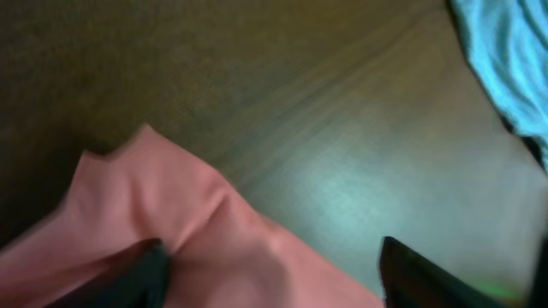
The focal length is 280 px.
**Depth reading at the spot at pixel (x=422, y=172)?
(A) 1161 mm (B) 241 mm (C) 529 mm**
(B) 241 mm

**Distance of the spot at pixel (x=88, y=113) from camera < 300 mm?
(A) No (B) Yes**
(B) Yes

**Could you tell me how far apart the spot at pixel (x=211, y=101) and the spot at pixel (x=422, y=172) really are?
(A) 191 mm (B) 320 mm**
(A) 191 mm

